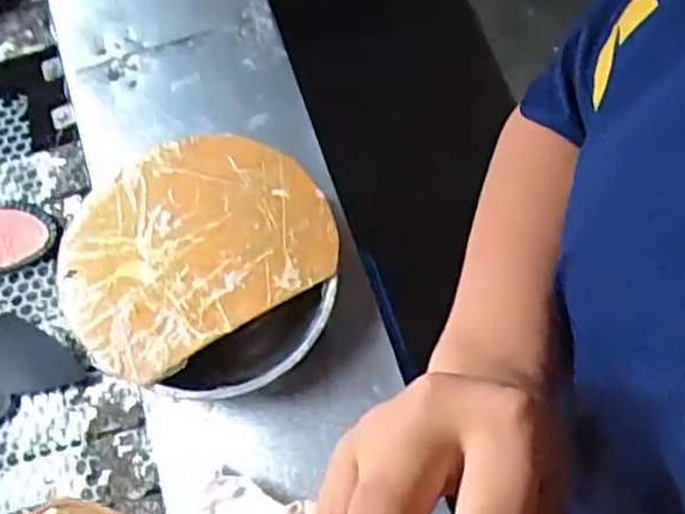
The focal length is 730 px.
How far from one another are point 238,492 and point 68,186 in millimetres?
393

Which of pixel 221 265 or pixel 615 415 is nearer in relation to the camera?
pixel 615 415

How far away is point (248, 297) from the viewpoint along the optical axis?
2.069ft

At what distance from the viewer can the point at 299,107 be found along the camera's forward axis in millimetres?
787

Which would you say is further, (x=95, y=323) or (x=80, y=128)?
(x=80, y=128)

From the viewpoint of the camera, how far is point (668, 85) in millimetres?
258

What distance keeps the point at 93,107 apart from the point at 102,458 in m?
0.374

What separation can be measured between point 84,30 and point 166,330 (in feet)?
1.308

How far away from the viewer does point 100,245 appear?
2.155ft

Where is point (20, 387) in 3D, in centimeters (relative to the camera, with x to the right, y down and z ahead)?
(-31.1, 12.7, 70.4)

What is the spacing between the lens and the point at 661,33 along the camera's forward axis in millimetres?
268

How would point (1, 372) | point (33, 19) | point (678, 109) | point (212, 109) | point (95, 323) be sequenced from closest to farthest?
point (678, 109) < point (95, 323) < point (1, 372) < point (212, 109) < point (33, 19)

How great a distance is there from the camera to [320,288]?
0.638 m

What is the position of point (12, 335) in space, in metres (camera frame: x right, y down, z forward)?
(-0.327, 0.078, 0.725)

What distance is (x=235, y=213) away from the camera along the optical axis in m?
0.660

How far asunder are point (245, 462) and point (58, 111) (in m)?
0.457

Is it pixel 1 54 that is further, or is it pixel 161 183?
pixel 1 54

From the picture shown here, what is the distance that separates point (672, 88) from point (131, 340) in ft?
1.606

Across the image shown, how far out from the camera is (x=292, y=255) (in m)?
0.643

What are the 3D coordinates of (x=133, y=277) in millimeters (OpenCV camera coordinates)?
(-184, 18, 643)

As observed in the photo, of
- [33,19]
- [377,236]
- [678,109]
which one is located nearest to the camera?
[678,109]

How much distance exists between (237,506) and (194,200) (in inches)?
10.73

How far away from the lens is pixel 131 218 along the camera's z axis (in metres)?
0.664
